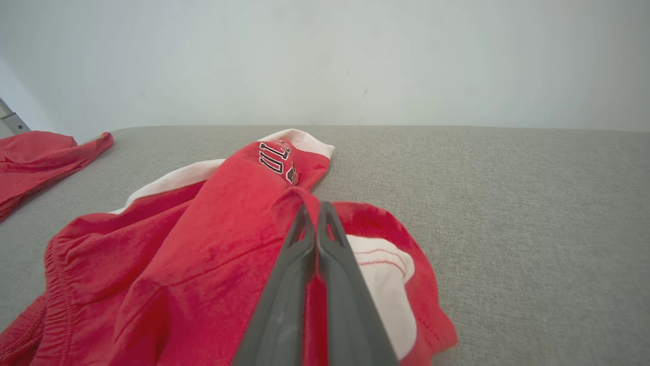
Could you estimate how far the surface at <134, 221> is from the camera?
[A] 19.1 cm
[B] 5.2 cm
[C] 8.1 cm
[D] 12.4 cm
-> [A]
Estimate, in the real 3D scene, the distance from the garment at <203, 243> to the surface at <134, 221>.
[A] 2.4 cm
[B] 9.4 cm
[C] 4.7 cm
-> [B]
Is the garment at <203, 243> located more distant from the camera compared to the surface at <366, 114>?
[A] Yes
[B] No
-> [B]
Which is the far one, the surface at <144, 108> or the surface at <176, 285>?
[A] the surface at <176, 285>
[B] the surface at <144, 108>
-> [B]
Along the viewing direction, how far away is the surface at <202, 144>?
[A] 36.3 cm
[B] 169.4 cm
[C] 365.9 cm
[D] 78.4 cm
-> [A]
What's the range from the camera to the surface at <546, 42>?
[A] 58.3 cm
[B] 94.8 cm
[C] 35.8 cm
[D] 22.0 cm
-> [C]
